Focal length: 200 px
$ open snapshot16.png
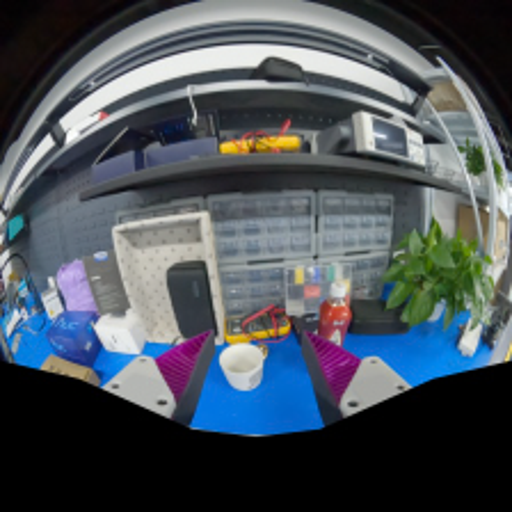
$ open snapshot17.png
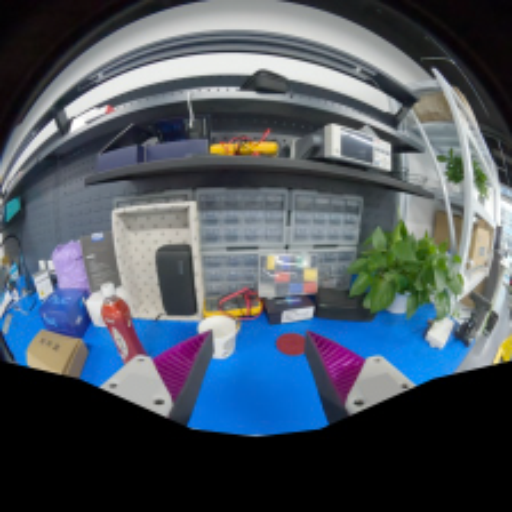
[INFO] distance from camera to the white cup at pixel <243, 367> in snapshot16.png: 0.40 m.
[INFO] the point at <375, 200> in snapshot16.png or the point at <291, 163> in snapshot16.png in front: The point at <291, 163> in snapshot16.png.
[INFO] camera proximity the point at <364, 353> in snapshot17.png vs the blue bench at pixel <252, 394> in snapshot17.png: The blue bench at pixel <252, 394> in snapshot17.png.
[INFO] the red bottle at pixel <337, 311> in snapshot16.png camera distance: 0.32 m.
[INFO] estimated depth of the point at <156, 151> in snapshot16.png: 0.40 m.
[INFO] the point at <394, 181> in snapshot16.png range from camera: 0.65 m.
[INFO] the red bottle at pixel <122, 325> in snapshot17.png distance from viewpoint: 0.31 m.
